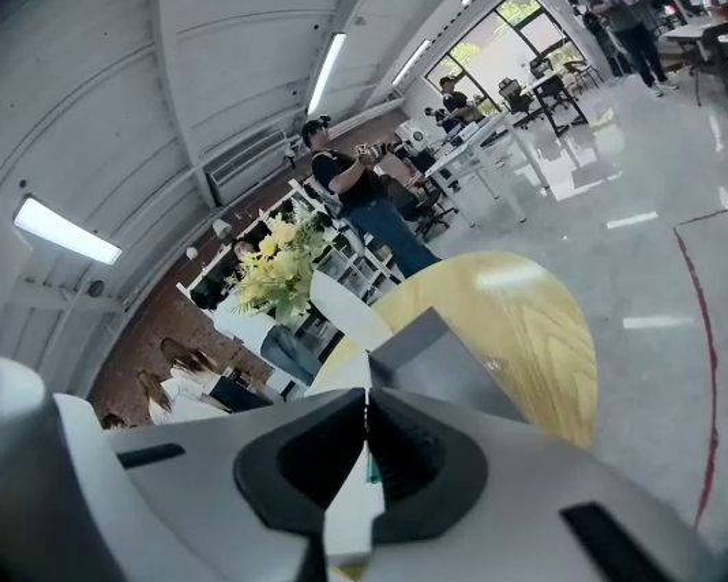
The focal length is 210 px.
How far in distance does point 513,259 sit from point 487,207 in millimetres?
2292

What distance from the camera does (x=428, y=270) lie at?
501 mm

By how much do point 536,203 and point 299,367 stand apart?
105.11 inches

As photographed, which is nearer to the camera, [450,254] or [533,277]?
[533,277]

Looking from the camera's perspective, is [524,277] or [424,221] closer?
[524,277]

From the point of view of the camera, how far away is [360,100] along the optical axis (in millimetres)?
3339

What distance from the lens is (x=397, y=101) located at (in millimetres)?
3780

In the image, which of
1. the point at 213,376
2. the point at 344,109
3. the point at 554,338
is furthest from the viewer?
the point at 344,109

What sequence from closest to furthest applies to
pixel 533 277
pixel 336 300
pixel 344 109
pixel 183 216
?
pixel 533 277 < pixel 336 300 < pixel 183 216 < pixel 344 109

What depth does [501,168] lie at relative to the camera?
7.988 feet

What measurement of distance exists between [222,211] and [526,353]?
356.8cm

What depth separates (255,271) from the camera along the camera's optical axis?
30.2 centimetres

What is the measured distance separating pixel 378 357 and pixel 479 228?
212.1 cm

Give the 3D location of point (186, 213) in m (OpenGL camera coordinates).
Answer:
(-2.574, 1.117, -2.335)

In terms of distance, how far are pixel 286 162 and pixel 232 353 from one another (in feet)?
10.449

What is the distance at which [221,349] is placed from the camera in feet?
8.290

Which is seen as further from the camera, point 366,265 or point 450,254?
point 366,265

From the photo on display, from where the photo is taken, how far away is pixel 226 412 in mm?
1477

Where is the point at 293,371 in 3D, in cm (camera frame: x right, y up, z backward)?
(-68.8, -78.7, -188.6)

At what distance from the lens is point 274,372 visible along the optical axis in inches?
108.99

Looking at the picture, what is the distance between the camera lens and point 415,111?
387.3 cm

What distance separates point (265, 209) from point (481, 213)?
119.51 inches

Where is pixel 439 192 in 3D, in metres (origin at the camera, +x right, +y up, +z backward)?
(1.071, 1.398, -2.658)
